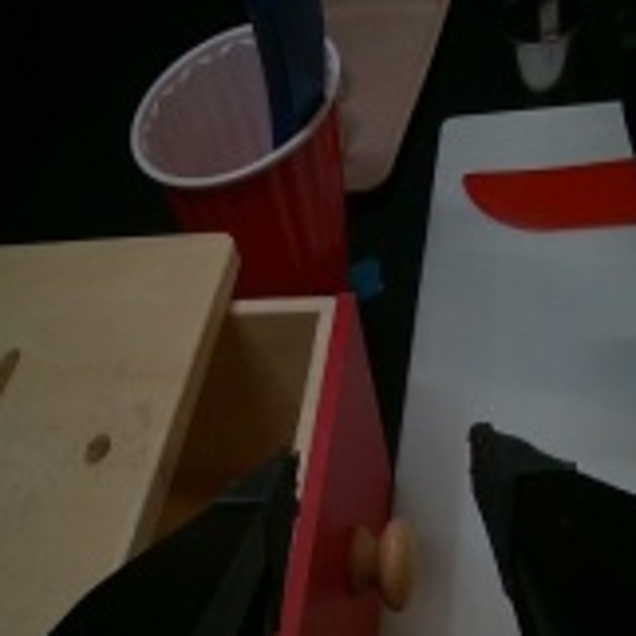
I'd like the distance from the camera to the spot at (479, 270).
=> ~31.7 centimeters
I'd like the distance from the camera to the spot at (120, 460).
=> ~18.2 centimeters
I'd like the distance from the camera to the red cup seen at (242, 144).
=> ~32.5 centimeters
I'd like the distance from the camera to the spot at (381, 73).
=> ~45.0 centimeters
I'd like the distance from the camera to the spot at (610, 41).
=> ~39.3 centimeters
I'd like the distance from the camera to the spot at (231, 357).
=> ~23.0 centimeters
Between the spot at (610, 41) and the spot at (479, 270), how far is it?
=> ~17.6 centimeters
